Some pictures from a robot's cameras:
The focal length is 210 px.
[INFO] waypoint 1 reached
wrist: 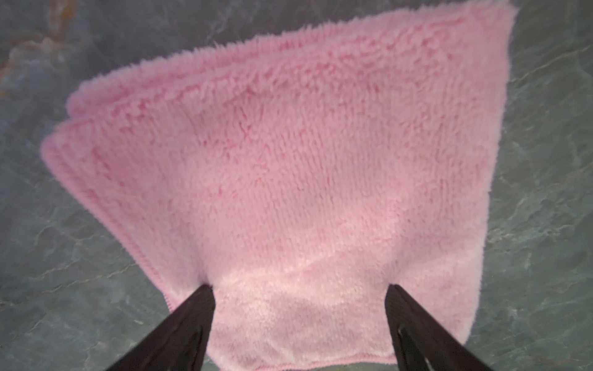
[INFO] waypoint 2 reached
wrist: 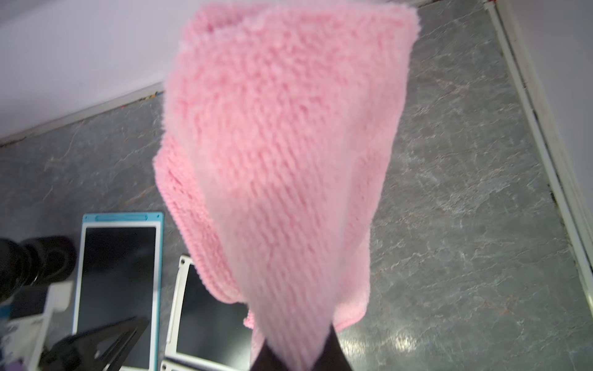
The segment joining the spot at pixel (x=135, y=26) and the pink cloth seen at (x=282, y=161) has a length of 0.40 metres.
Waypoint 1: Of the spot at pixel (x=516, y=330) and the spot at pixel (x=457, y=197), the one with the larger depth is the spot at pixel (x=516, y=330).
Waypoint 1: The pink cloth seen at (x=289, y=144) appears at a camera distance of 0.08 metres.
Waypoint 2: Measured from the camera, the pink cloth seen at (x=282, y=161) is 0.05 metres away.
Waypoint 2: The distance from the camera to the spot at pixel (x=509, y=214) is 0.30 metres.
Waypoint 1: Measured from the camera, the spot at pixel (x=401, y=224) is 0.09 metres away.
